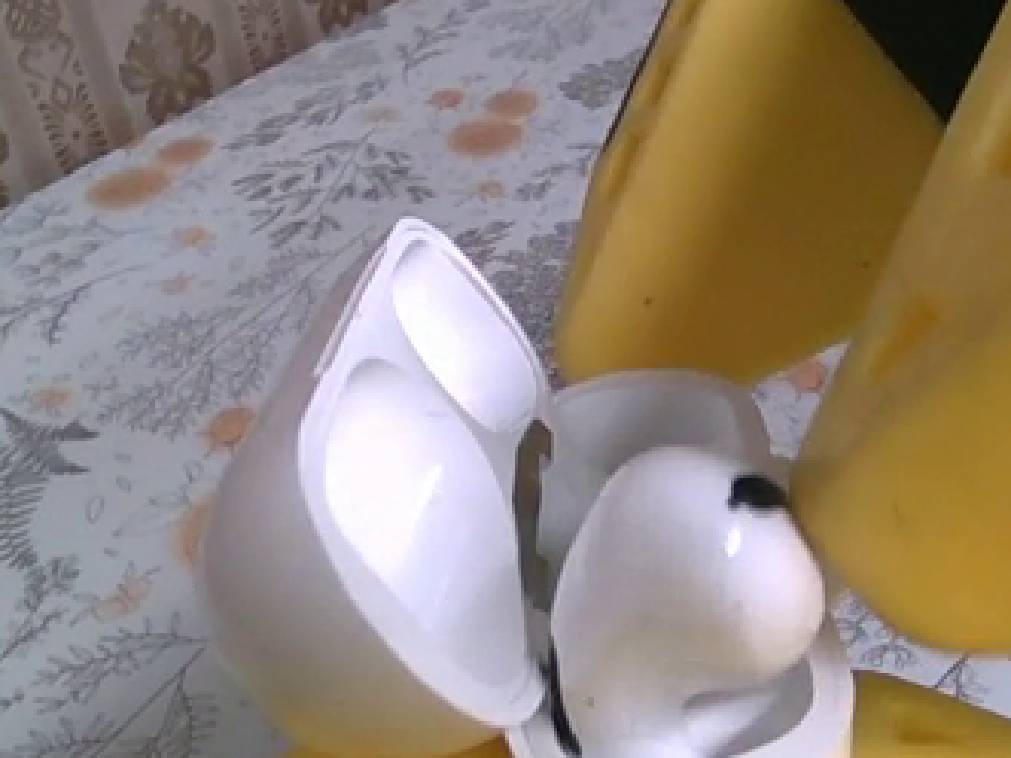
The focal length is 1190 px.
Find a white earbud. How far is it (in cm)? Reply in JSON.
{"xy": [692, 582], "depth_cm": 6.4}
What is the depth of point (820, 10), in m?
0.14
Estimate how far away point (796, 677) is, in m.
0.07
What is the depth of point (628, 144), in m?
0.15
